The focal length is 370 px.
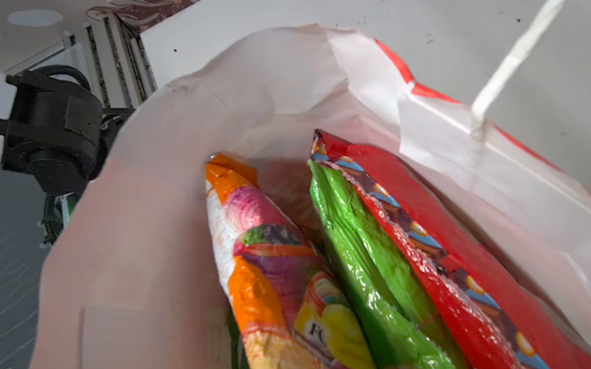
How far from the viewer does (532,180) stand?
10.7 cm

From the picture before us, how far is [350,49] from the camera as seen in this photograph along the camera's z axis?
14.3cm

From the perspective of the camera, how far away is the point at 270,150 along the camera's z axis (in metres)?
0.20

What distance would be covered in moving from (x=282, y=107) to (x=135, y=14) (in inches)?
23.72

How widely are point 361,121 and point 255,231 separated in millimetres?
76

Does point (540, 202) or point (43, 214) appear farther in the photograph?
point (43, 214)

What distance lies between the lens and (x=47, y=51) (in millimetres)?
673

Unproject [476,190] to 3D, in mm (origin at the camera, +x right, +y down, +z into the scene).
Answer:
(73, 2, 139)

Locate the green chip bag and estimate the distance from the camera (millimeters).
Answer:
(381, 281), 164 millimeters

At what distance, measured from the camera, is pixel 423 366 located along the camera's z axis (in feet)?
0.48

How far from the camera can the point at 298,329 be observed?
0.471 ft

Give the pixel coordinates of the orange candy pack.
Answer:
[289, 322]

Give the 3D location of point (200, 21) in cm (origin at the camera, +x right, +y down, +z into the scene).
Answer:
(-13.7, -23.0, 59.7)

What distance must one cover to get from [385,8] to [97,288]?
1.547 feet

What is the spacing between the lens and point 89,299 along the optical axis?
15.9cm

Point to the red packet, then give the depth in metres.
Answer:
[491,264], 0.159 metres

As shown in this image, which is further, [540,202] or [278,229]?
[278,229]

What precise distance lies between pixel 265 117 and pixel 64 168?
27.6 cm

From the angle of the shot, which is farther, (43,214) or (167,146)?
(43,214)

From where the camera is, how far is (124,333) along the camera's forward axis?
16.7 centimetres
